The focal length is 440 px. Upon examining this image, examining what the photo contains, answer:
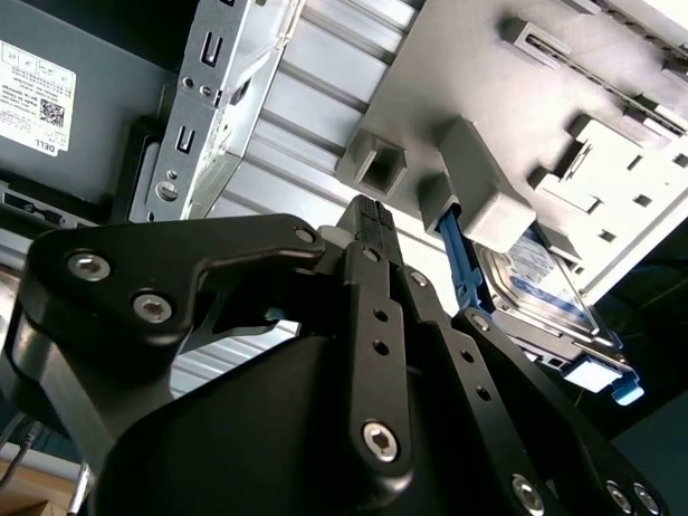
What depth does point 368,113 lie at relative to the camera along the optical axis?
0.34m

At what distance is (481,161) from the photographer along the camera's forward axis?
0.26 meters

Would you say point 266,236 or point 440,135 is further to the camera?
point 440,135

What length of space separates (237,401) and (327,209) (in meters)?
0.33

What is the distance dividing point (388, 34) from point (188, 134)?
7.66 inches

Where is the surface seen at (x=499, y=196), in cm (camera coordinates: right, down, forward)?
(7.7, -3.1, 21.8)

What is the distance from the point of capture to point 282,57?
320 millimetres

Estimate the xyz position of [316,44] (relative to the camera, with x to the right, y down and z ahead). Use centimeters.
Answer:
(-2.0, -15.4, 31.5)

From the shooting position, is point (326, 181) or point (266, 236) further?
point (326, 181)

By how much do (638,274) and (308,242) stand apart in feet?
4.96

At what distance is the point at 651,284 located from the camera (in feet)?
4.44

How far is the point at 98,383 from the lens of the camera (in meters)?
0.07

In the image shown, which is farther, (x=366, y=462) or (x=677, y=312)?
(x=677, y=312)

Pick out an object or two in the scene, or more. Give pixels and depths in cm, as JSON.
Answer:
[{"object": "disk", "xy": [546, 287], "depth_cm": 29.2}]

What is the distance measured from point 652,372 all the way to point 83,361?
1.90 metres

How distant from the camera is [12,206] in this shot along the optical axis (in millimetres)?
205

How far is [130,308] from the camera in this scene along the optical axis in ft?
0.23

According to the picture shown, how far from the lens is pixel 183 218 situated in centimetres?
20.5
